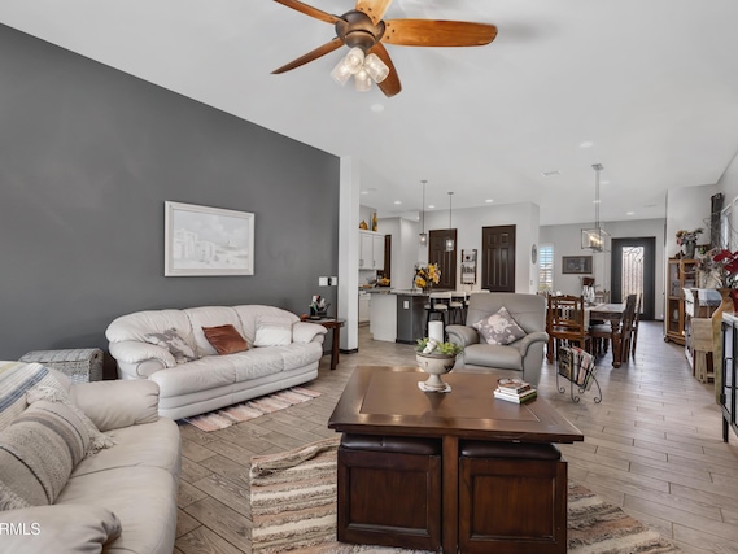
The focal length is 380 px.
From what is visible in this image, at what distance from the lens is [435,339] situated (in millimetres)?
2129

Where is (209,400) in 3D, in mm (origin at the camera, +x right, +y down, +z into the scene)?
(-1375, 1060, 3262)

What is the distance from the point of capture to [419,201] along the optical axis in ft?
29.1

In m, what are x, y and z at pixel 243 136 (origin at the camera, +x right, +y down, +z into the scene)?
(-1.53, -1.70, 4.61)

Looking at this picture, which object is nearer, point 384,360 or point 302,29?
point 302,29

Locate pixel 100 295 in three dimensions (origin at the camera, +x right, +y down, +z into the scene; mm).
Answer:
(-2445, 165, 3434)

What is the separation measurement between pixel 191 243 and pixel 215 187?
73cm

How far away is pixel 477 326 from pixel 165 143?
385cm

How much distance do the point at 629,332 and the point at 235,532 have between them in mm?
5974

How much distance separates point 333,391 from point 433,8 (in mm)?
3468

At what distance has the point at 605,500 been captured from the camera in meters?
2.13

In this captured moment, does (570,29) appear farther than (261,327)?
No

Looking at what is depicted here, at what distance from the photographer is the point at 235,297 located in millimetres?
4576

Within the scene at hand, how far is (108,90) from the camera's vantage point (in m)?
3.46

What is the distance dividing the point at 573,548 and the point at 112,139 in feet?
14.8

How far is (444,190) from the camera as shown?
772 centimetres

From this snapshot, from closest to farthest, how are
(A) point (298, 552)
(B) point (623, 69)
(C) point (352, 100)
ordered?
(A) point (298, 552)
(B) point (623, 69)
(C) point (352, 100)

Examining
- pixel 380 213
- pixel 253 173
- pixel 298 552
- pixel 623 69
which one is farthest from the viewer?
pixel 380 213

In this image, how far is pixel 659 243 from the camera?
35.1ft

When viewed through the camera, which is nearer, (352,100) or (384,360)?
(352,100)

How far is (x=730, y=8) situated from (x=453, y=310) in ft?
17.8

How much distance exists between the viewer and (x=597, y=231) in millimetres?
6713

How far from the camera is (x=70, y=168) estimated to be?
10.6 ft
